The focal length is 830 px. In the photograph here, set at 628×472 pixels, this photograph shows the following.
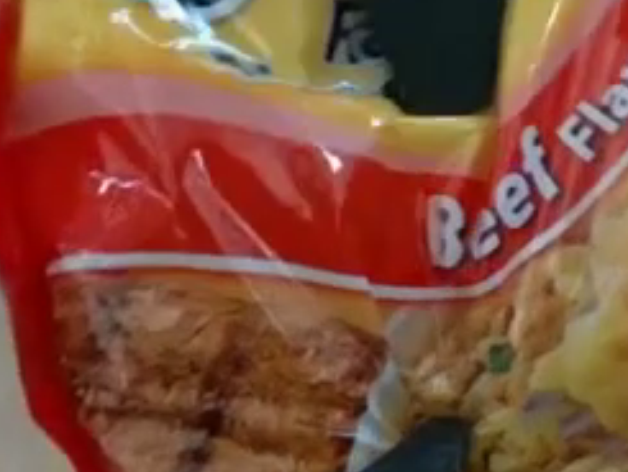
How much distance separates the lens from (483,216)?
9.6 cm

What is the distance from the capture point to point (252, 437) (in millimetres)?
98

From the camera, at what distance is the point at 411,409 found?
9.8 cm

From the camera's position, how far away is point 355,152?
0.321 feet

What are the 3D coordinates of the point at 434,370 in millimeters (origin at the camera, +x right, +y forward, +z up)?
(14, 97, -16)

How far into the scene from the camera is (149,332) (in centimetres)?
9.8

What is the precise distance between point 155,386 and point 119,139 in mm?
27

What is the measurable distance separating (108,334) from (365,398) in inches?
1.15

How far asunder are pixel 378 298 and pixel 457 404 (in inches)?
0.61

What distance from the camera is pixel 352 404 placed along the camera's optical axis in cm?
9.8

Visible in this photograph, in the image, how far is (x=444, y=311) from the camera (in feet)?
0.32

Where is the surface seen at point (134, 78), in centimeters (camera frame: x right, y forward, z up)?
(-1.9, 10.0, 1.7)

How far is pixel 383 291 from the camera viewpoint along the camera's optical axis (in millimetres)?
97

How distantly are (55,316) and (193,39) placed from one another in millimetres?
34

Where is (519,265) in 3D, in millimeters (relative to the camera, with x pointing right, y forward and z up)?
(24, 95, -3)

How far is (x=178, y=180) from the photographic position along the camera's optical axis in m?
0.10

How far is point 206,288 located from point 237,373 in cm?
1.0
